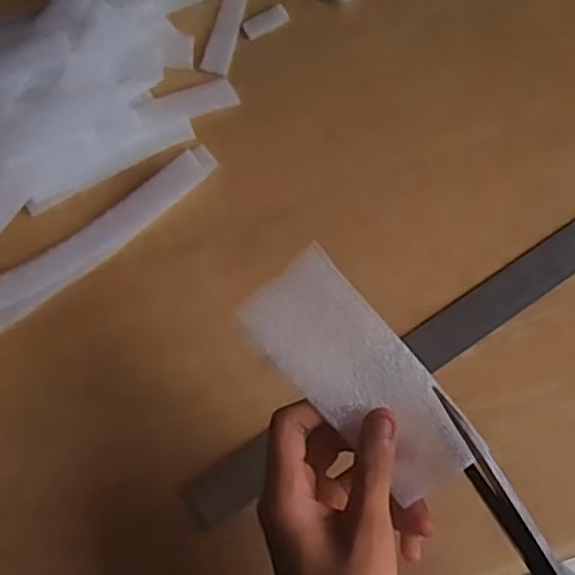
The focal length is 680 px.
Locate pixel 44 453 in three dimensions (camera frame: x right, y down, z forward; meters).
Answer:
(-0.152, 0.105, 0.439)

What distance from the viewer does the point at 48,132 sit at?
1.595 ft

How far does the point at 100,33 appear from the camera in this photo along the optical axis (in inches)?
19.27

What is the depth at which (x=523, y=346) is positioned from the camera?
1.348ft

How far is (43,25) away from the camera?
503 mm

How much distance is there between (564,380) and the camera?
15.82 inches

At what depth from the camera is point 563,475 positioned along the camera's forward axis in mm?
391

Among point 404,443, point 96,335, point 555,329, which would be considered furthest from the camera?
point 96,335

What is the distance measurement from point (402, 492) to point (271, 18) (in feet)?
1.227

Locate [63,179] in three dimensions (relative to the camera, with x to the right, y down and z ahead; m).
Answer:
(-0.157, -0.076, 0.492)

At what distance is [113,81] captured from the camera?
1.616 ft

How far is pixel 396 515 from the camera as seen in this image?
12.85 inches

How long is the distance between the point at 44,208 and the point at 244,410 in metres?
0.201

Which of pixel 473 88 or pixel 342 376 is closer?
pixel 342 376

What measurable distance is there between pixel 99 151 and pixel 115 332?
0.434ft

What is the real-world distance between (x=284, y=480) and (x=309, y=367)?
0.055m

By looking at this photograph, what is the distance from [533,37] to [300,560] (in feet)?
1.329

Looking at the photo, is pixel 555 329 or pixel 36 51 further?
pixel 36 51

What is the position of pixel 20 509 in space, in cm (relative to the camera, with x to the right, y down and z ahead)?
(-16.2, 13.6, 42.7)

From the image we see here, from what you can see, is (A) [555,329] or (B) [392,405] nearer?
(B) [392,405]

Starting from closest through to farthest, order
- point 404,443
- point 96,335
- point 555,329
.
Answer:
point 404,443 < point 555,329 < point 96,335

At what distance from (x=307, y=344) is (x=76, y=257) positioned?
22.2 cm

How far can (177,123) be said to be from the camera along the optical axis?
0.503 meters
